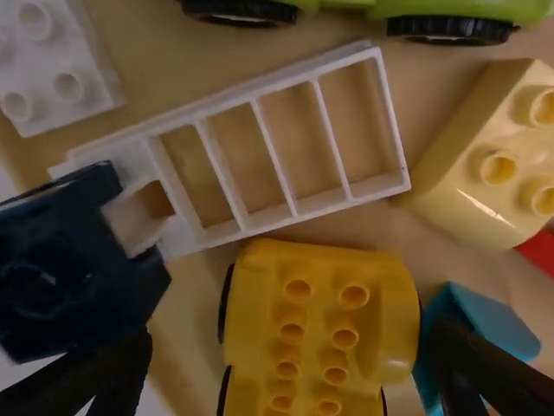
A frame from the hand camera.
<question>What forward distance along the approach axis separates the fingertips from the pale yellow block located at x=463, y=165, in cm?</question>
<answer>It's 1.2cm.</answer>
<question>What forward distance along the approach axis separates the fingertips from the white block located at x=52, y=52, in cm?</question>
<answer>It's 3.0cm.</answer>
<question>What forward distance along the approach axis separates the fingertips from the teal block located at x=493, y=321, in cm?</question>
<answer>It's 1.3cm.</answer>
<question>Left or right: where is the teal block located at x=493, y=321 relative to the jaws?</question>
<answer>Right, as far as I can tell.</answer>
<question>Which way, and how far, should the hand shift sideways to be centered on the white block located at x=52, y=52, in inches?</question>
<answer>Roughly 2.5in left.</answer>
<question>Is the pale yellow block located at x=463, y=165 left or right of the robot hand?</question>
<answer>right</answer>
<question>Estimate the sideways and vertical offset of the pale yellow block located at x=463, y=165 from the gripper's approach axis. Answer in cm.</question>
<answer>It's 4.5cm right and 4.6cm up in the gripper's frame.</answer>
